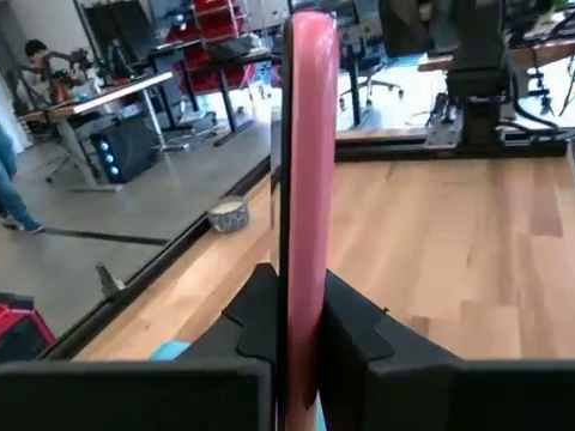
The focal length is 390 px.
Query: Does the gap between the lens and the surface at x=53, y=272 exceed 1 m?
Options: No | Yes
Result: Yes
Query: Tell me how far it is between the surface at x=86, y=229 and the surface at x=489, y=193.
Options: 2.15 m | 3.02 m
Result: 3.02 m
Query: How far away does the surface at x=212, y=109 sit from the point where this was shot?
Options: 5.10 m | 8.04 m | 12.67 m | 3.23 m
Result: 5.10 m
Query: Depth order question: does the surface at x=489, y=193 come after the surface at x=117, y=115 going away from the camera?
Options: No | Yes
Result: No
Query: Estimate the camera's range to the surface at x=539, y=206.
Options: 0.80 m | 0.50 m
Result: 0.50 m
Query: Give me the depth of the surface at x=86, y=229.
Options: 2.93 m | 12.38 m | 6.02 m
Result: 2.93 m
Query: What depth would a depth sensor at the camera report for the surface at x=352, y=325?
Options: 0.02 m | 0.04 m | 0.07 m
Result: 0.07 m
